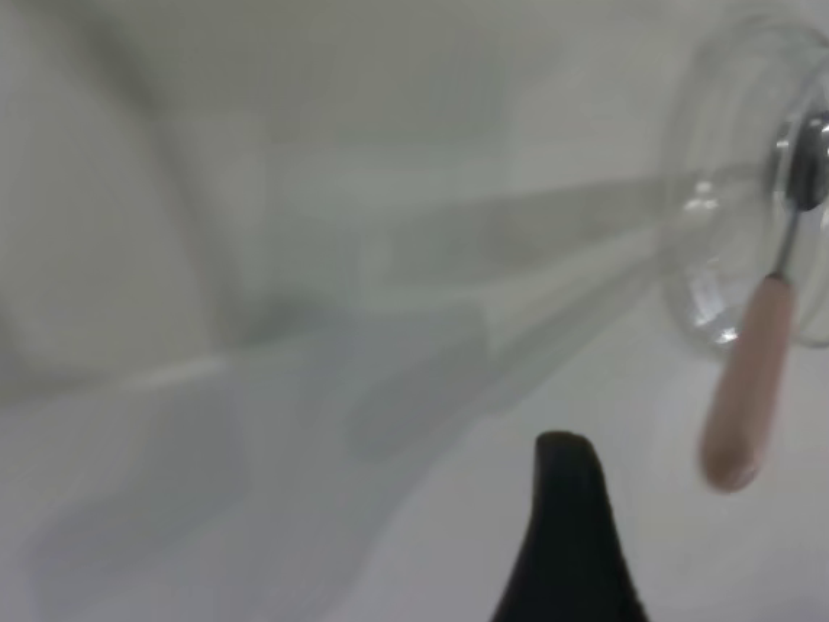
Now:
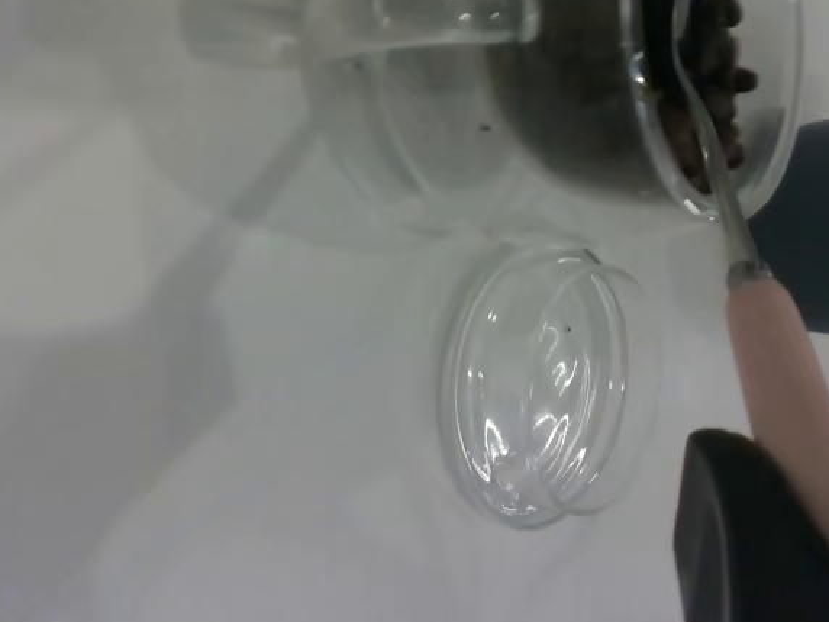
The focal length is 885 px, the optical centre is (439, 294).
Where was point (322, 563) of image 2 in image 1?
[531, 297]
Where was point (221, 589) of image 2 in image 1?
[430, 285]
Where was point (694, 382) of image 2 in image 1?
out of view
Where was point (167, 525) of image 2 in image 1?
[385, 187]
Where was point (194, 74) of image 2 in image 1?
out of view
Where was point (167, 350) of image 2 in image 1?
out of view
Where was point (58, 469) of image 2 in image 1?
[283, 70]
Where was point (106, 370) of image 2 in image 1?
out of view
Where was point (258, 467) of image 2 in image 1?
[480, 157]
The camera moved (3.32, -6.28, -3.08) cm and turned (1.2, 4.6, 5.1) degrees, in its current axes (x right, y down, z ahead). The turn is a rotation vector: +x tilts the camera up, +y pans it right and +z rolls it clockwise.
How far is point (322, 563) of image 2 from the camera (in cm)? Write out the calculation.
Same point in image 1: (531, 297)
Lens distortion: small
Corrected for the turn = (531, 297) rotated by (-1.2, -4.6, -5.1) degrees = (460, 310)
Shift in y = 310 - 563 = -253 px
Pixels from centre = 310 - 294 = 16 px
Depth = (focal length * move down - pixels from centre * move ahead) / shift = (885 * (-6.28) - 16 * (-3.08)) / (-253) = (-5557.8 - (-49.28)) / (-253) = -5508.52 / (-253) = 21.8 cm
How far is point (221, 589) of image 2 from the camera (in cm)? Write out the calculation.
Same point in image 1: (430, 285)
Lens distortion: small
Corrected for the turn = (430, 285) rotated by (-1.2, -4.6, -5.1) degrees = (359, 308)
Shift in y = 308 - 589 = -281 px
Pixels from centre = 308 - 294 = 14 px
Depth = (focal length * move down - pixels from centre * move ahead) / shift = (885 * (-6.28) - 14 * (-3.08)) / (-281) = (-5557.8 - (-43.12)) / (-281) = -5514.68 / (-281) = 19.6 cm
